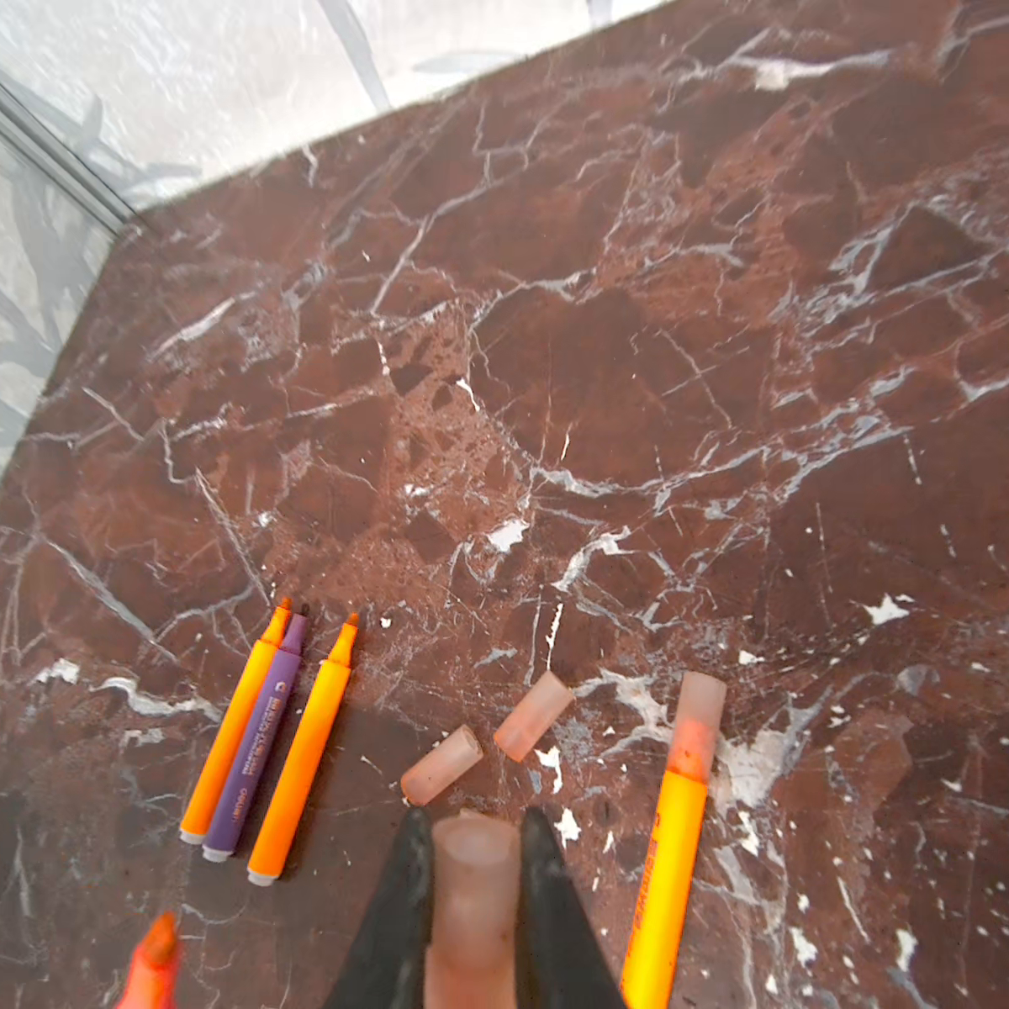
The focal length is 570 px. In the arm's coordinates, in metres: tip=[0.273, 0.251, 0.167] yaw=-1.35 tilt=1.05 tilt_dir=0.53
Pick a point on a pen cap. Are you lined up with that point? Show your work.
Pen cap: pixel (472, 892)
Where the gripper would land if it went straight down: (459, 833)
Error right in the picture ≈ 0.006 m
Error up in the picture ≈ -0.007 m
Picture right, in the arm's axes = (cos(yaw), sin(yaw)) = (cos(-1.35), sin(-1.35)) = (0.219, -0.976)
Picture up, in the arm's axes = (-sin(yaw), cos(yaw)) = (0.976, 0.219)
Move = error right * picture right + error up * picture up = 0.006 * (0.219, -0.976) + (-0.007) * (0.976, 0.219) = (-0.006, -0.007) m
New position = tip + move = (0.273, 0.251) + (-0.006, -0.007) = (0.267, 0.244) m
Length of the move = sqrt((-0.006)^2 + (-0.007)^2) = 0.009 m
Lined up (within 0.02 m)? 0.009 < 0.02, so yes
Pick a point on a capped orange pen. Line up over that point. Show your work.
Capped orange pen: pixel (674, 831)
Where the gripper would land if it went straight down: (459, 833)
Error right in the picture ≈ 0.011 m
Error up in the picture ≈ 0.001 m
Picture right, in the arm's axes = (cos(yaw), sin(yaw)) = (cos(-1.35), sin(-1.35)) = (0.219, -0.976)
Picture up, in the arm's axes = (-sin(yaw), cos(yaw)) = (0.976, 0.219)
Move = error right * picture right + error up * picture up = 0.011 * (0.219, -0.976) + 0.001 * (0.976, 0.219) = (0.003, -0.011) m
New position = tip + move = (0.273, 0.251) + (0.003, -0.011) = (0.276, 0.240) m
Length of the move = sqrt(0.003^2 + (-0.011)^2) = 0.011 m
Lined up already (within 0.02 m)? 0.011 < 0.02, so yes
